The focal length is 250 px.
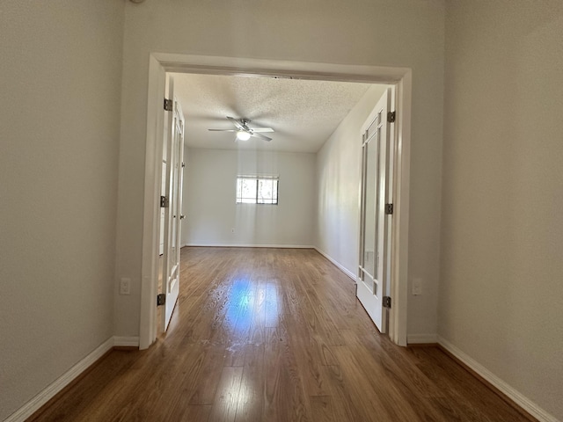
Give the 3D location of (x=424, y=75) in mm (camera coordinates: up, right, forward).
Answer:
(989, 1040, 1844)

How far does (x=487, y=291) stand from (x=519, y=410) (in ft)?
1.76

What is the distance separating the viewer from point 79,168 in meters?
1.35

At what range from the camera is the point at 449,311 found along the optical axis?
172 cm

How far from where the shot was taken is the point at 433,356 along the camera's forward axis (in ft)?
5.44

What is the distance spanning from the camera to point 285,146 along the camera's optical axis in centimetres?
671

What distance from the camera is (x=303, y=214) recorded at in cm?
743

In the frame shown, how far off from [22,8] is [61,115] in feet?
1.34

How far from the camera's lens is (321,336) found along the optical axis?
1875mm

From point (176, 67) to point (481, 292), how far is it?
241cm

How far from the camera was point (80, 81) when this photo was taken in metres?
1.35

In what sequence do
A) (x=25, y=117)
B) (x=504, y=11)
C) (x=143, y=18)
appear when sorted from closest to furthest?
(x=25, y=117) < (x=504, y=11) < (x=143, y=18)

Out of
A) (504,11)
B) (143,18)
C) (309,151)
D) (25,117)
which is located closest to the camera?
(25,117)

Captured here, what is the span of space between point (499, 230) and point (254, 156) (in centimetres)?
652

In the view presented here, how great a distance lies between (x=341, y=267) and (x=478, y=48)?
349 centimetres

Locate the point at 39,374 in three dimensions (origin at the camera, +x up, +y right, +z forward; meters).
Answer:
(-0.73, -1.08, 1.13)

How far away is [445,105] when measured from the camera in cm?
183

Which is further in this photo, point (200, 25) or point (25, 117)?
point (200, 25)

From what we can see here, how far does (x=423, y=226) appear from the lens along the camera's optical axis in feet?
6.03

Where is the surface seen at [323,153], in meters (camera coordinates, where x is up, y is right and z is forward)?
(1.47, 1.07, 6.47)

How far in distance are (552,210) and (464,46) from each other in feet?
3.99

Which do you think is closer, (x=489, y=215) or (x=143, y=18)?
(x=489, y=215)

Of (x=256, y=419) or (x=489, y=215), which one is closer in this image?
(x=256, y=419)
